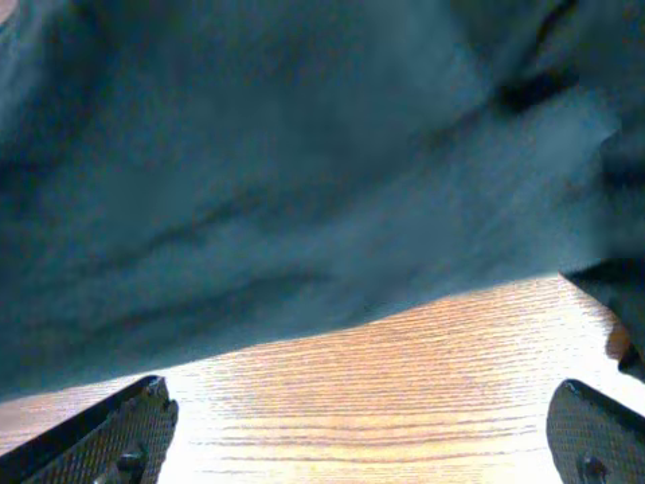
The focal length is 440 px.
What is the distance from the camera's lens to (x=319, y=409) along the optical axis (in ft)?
0.822

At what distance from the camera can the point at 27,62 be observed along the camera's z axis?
25.7 cm

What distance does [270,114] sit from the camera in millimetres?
232

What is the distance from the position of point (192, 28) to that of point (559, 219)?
0.207 m

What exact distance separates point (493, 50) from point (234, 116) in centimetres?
13.4

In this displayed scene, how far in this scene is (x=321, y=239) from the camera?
227mm

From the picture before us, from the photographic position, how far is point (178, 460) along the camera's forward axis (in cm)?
28.9

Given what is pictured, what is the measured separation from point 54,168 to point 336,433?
0.228 m

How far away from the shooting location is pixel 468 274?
21.0 cm

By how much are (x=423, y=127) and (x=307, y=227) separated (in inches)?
3.04

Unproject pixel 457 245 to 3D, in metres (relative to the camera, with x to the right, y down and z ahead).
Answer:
(0.066, 0.002, 0.207)

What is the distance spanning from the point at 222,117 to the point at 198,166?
30mm

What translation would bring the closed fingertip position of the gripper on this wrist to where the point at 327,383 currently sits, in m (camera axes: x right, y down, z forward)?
(-0.005, 0.045, 0.152)

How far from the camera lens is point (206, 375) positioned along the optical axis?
0.273 meters

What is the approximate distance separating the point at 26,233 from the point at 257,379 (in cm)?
17.0

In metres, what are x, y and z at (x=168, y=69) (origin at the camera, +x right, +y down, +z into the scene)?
(-0.083, -0.094, 0.243)

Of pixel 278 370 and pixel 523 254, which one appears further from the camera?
pixel 278 370

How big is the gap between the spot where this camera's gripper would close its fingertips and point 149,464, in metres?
0.043

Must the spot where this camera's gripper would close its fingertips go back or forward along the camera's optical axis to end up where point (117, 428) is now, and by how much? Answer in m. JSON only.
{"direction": "back", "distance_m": 0.017}

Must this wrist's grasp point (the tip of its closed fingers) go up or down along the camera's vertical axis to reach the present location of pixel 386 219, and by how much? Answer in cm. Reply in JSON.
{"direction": "up", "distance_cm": 4.6}

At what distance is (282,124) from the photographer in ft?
0.757

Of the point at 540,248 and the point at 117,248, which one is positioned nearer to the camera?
the point at 540,248

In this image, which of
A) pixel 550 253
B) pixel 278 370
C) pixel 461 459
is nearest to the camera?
pixel 550 253

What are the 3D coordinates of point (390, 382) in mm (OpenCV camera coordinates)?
(37, 76, 234)

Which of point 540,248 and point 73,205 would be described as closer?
point 540,248

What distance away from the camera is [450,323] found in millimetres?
219

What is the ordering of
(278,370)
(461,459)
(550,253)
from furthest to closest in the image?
(278,370) → (461,459) → (550,253)
